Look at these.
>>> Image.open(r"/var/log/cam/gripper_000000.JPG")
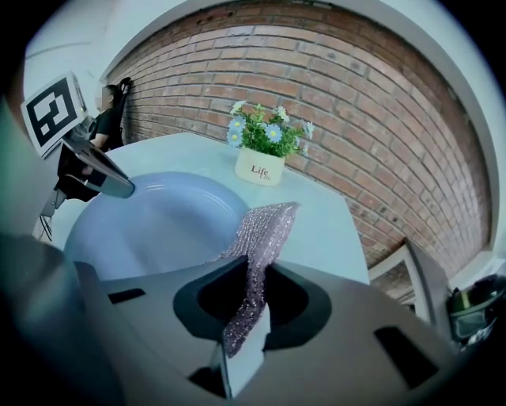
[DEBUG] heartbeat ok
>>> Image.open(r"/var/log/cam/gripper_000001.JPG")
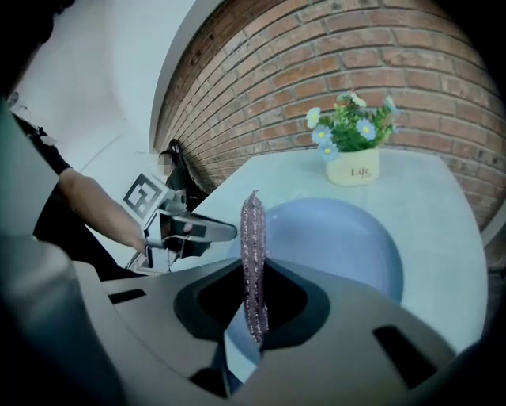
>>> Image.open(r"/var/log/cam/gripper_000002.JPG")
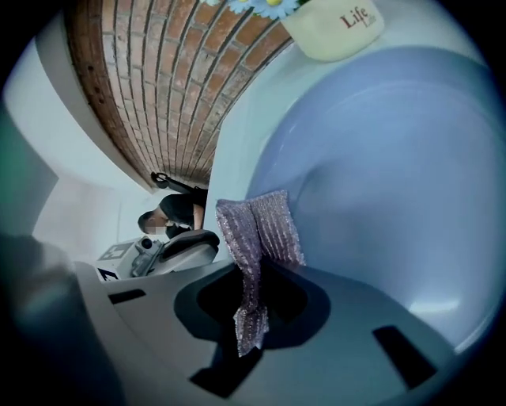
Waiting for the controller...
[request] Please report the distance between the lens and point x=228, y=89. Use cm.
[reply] 31.3cm
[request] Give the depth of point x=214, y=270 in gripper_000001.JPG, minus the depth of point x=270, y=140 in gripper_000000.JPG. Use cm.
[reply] -12.6cm
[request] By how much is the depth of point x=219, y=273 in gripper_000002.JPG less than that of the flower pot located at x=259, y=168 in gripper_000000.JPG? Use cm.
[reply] 19.3cm
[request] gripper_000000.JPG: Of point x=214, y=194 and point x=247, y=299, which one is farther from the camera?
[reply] Point x=214, y=194
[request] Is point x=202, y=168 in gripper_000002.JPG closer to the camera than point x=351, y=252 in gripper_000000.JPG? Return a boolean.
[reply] False
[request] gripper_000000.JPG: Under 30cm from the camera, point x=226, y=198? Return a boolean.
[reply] True
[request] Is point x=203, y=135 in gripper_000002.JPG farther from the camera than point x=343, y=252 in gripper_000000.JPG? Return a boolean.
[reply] True
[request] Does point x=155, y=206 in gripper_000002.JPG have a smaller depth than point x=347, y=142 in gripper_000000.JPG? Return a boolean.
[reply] False
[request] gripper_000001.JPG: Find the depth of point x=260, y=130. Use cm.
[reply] 50.0cm
